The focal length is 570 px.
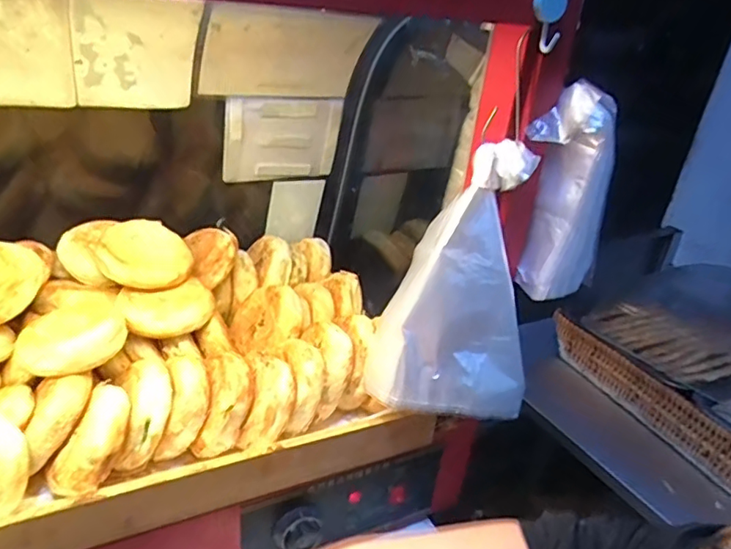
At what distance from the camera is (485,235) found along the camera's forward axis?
0.526 metres

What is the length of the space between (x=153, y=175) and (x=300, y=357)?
1.208ft

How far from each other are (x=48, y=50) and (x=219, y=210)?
0.364 meters

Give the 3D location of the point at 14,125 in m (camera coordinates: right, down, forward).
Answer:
(-0.460, -0.194, 0.739)

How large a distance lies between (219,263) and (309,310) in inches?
5.19

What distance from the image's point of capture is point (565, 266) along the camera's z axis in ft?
1.769

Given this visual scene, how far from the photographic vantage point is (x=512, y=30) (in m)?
0.479

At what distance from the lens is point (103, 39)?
0.575 metres

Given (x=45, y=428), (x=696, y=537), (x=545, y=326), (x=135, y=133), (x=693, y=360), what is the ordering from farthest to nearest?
(x=545, y=326), (x=693, y=360), (x=135, y=133), (x=45, y=428), (x=696, y=537)

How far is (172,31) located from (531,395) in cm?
83.7

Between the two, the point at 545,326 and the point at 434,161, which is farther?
the point at 545,326

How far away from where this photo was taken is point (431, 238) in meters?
0.557

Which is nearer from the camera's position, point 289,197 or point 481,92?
point 481,92

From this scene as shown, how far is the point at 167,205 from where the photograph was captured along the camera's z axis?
2.615ft

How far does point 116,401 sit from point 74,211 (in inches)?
13.20

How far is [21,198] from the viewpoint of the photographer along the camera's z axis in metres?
0.741

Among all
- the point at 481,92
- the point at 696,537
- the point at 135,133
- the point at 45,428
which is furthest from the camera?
the point at 135,133

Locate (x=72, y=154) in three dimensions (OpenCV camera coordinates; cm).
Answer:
(-39.7, -16.3, 76.7)

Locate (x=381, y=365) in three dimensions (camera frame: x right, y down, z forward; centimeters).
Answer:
(1.6, 8.9, 55.3)

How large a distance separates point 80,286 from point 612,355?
929mm

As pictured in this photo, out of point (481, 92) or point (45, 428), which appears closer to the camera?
point (45, 428)

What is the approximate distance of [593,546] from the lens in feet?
1.158

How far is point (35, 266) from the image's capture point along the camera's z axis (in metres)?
0.582
